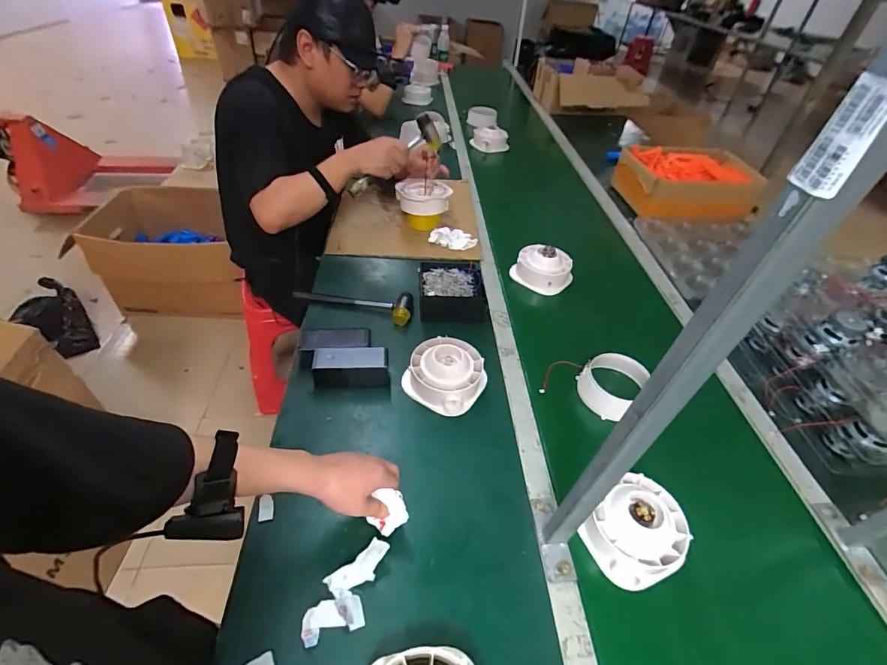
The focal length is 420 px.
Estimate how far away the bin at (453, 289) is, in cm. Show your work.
Edges: (419, 298), (486, 298)
Physical span across the view ~ 14.6 cm
Apparent span = 486 - 419 = 67 px
Distance = focal length * physical span / apparent span = 420 * 14.6 / 67 = 91.5 cm
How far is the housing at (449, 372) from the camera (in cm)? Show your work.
Edges: (411, 354), (481, 393)
Physical span across the view ~ 14.6 cm
Apparent span = sqrt((481 - 411)**2 + (393 - 354)**2) = 80 px
Distance = focal length * physical span / apparent span = 420 * 14.6 / 80 = 76.7 cm
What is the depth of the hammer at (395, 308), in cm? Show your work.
Edges: (294, 297), (412, 297)
Physical span across the view ~ 25.8 cm
Apparent span = 412 - 294 = 118 px
Distance = focal length * physical span / apparent span = 420 * 25.8 / 118 = 91.8 cm
